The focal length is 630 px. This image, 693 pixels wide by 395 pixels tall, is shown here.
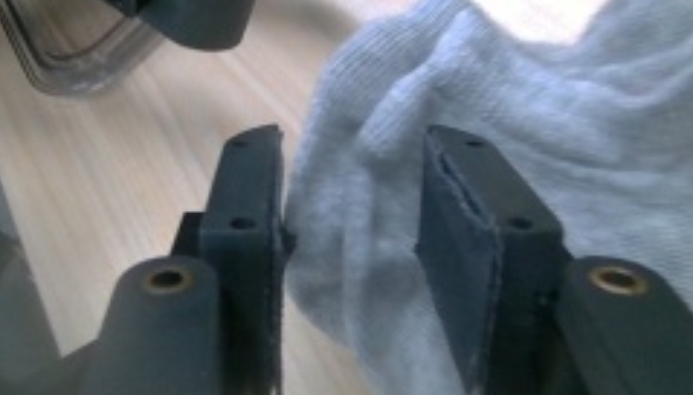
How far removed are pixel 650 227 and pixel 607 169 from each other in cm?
1.0

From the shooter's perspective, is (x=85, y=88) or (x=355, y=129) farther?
(x=85, y=88)

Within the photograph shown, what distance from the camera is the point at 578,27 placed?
14.4 cm

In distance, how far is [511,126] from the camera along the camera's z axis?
101 millimetres

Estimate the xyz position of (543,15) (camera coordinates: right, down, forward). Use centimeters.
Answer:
(4.6, -4.3, 14.9)

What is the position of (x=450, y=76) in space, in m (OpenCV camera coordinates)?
(0.016, -0.019, 0.100)

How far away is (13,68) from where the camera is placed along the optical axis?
0.219 metres

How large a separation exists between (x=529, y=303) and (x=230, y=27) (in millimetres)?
79

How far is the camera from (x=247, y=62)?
17.8 cm

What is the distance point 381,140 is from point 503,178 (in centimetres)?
2.6

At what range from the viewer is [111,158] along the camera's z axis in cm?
18.5

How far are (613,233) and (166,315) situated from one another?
0.217 ft

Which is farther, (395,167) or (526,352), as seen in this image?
(395,167)

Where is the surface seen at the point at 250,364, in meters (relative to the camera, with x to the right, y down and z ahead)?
(-0.011, 0.019, 0.072)

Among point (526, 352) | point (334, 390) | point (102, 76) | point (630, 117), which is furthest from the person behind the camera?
point (102, 76)

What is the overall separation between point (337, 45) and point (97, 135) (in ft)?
0.268

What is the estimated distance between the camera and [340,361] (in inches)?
5.41

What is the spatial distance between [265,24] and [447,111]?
3.79 inches

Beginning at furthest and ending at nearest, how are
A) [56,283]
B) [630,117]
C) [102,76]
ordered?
[102,76] → [56,283] → [630,117]

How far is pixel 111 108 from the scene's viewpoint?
0.192m

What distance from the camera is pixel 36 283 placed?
178 millimetres

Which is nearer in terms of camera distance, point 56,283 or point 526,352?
point 526,352

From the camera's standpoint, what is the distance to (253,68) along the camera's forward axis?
0.580ft
